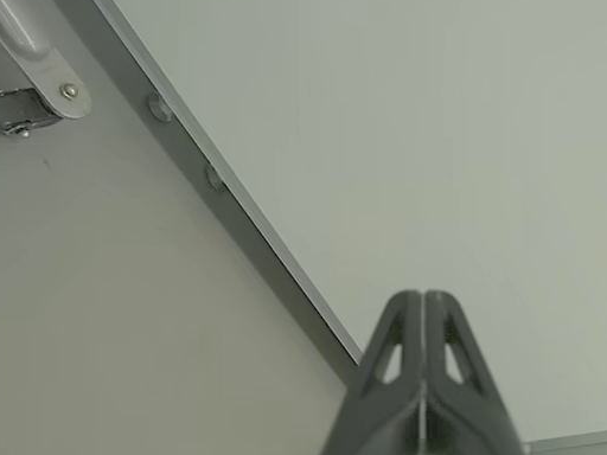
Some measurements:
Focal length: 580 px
The scene depth at the spot at pixel (204, 192) is 77.8 cm.
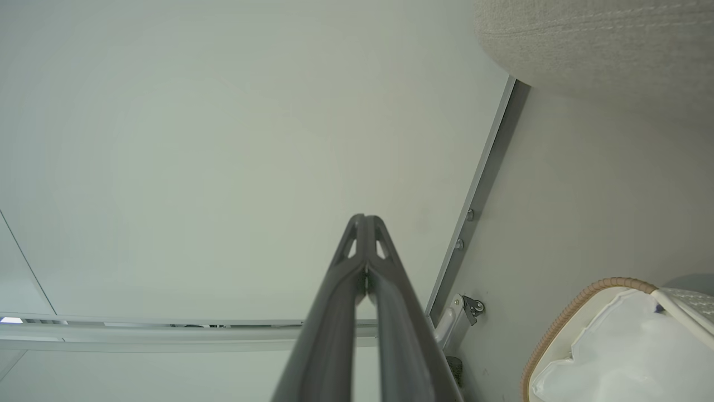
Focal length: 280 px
The scene depth at the spot at pixel (204, 350) is 71.1 cm.
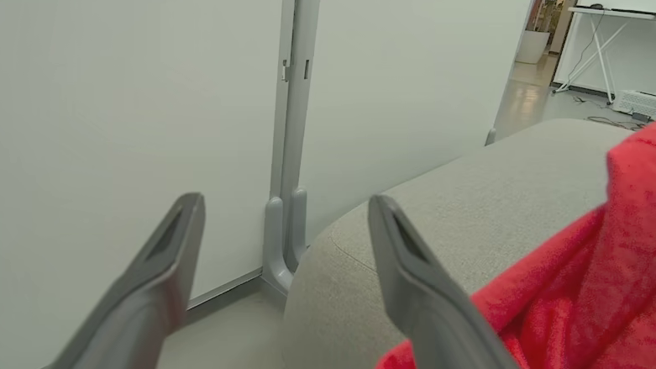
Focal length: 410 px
The scene depth at the spot at pixel (173, 256) is 8.2 cm.
